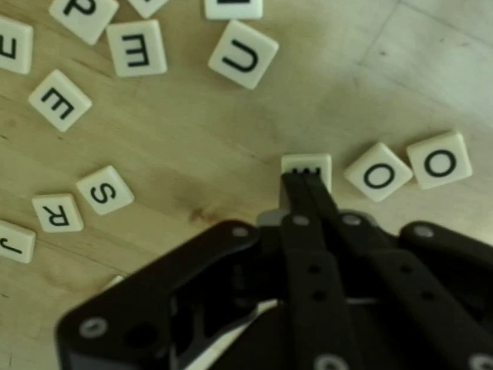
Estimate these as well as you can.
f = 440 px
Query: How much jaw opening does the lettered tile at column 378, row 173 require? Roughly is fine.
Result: 2 centimeters
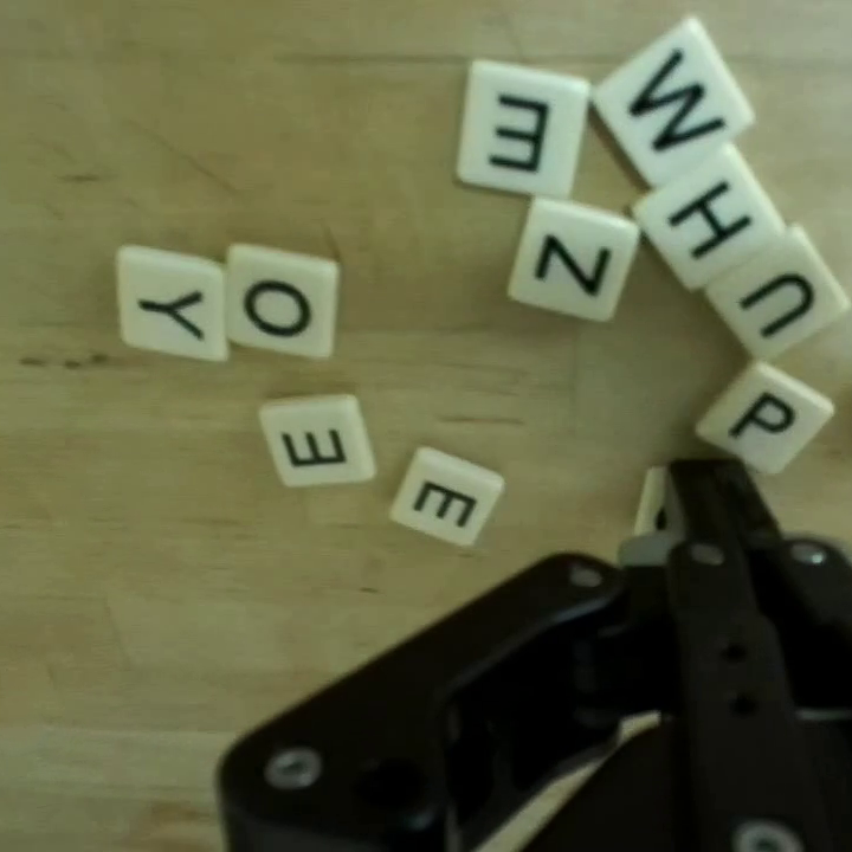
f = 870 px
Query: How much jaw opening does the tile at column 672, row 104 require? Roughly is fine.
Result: 2 centimeters
